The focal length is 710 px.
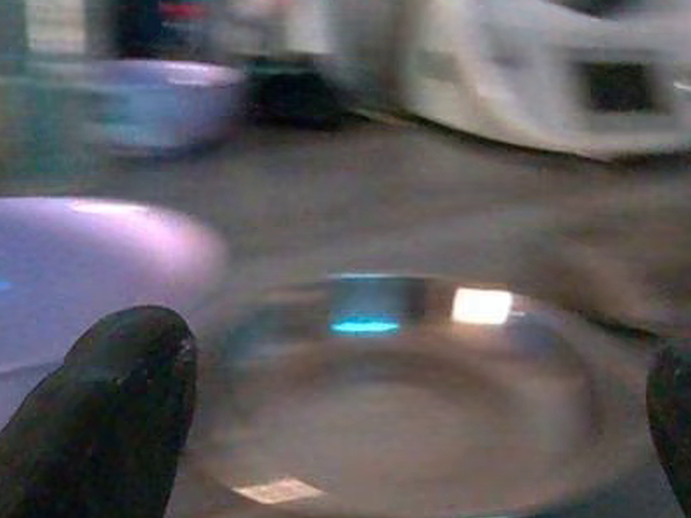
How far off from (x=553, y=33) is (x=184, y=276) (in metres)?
0.484

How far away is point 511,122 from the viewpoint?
0.588 meters

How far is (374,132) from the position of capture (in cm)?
71.3

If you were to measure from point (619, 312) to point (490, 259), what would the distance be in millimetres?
95

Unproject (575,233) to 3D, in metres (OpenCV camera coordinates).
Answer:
(0.152, -0.017, 0.462)

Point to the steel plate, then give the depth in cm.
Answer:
[404, 399], 25.9 cm

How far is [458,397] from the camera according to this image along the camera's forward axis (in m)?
0.259

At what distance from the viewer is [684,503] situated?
0.281 ft

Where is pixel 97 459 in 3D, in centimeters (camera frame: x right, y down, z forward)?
(-2.4, 1.9, 6.7)

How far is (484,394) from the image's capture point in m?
0.260

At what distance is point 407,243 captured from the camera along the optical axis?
434 millimetres

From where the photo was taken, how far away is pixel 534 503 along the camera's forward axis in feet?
0.689

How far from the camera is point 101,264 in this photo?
10.70 inches

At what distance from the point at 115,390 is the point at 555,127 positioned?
0.566m

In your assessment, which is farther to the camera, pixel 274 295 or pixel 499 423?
pixel 274 295

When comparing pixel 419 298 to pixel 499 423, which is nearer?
pixel 499 423

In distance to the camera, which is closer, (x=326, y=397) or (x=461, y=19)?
(x=326, y=397)

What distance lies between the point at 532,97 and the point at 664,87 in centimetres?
13.9
